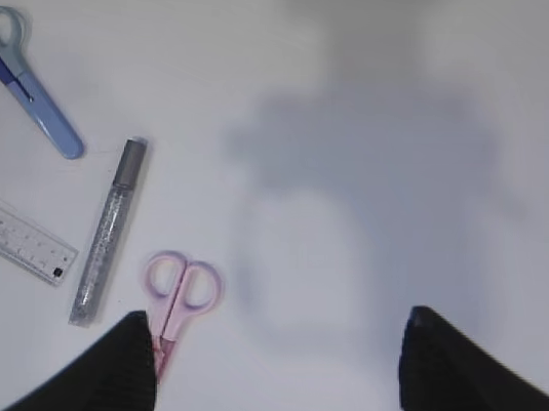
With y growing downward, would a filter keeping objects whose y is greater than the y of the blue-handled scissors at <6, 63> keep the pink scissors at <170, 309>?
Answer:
yes
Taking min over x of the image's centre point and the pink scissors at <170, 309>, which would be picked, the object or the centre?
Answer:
the object
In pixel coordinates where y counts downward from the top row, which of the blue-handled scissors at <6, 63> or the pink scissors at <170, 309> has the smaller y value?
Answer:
the blue-handled scissors
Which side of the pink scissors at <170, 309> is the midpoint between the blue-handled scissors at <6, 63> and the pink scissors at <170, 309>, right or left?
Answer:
left
